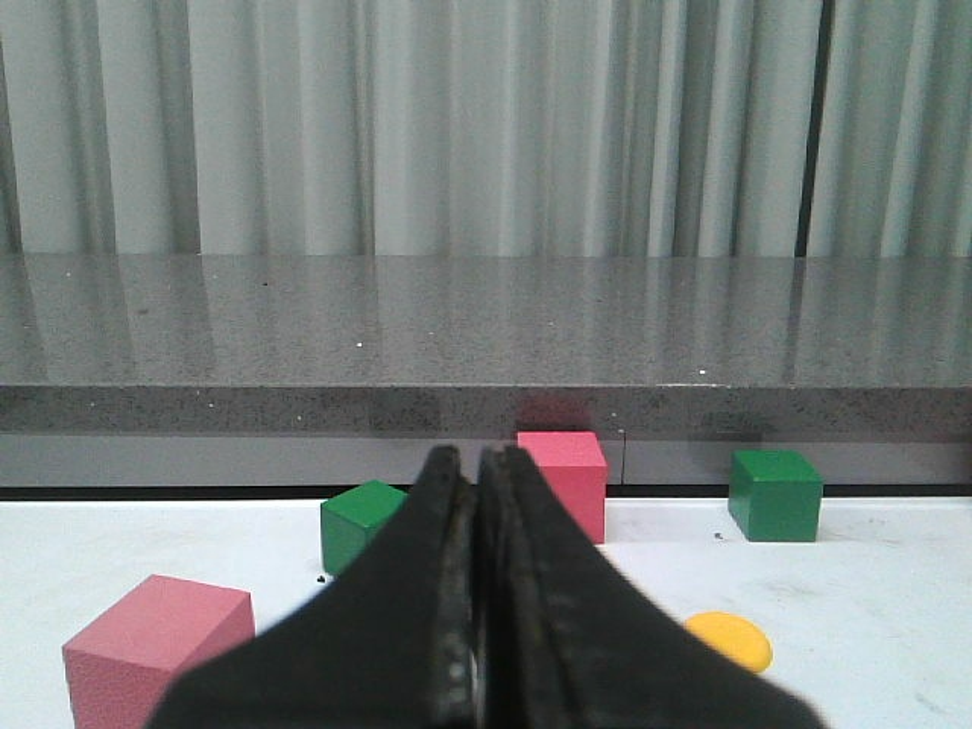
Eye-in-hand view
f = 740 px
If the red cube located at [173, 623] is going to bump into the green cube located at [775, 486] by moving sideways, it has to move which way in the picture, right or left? right
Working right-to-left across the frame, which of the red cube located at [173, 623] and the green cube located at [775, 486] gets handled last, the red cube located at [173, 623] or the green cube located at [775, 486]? the red cube
